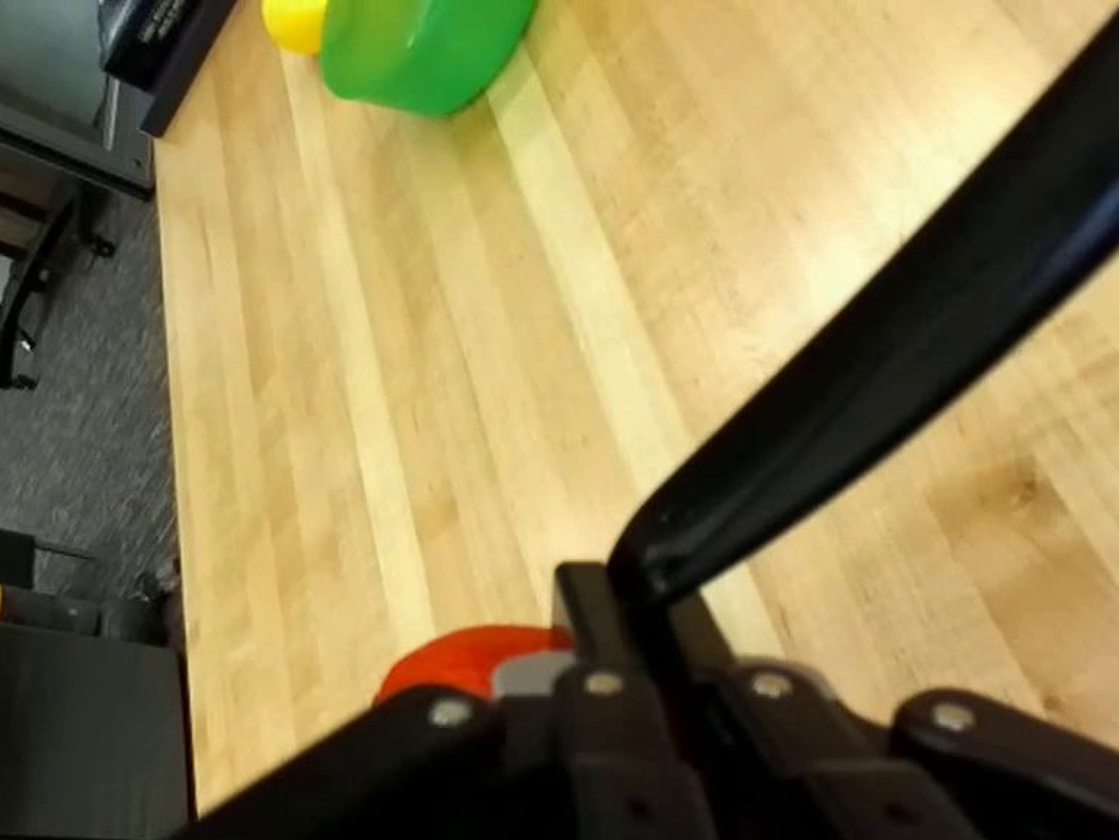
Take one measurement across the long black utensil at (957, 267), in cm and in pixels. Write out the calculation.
Actual span ≈ 1.4 cm
Endpoints: (918, 230), (1027, 335)
Apparent span = √((1027 − 918)² + (335 − 230)²) = 151 px
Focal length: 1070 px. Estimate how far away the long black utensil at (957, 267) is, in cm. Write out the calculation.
Distance from the camera = focal length × actual span ÷ apparent span = 1070 × 1.4 ÷ 151 = 9.9 cm
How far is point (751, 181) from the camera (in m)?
0.34
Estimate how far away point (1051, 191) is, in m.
0.09
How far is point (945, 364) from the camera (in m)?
0.10
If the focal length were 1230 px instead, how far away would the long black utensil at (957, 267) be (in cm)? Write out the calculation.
Distance from the camera = focal length × actual span ÷ apparent span = 1230 × 1.4 ÷ 151 = 11.4 cm
